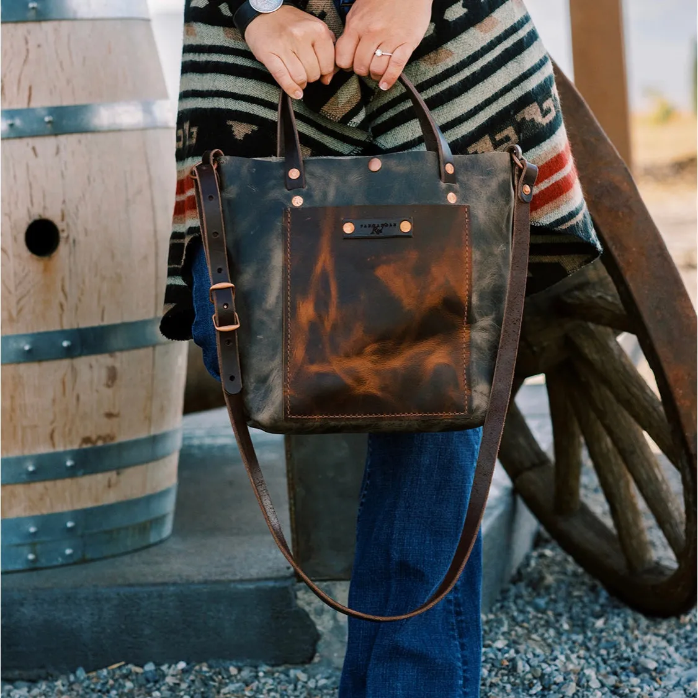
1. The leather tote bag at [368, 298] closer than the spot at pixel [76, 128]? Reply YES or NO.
YES
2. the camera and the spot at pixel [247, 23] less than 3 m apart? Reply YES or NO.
YES
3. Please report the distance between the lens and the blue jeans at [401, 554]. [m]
1.77
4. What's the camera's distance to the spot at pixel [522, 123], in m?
1.78
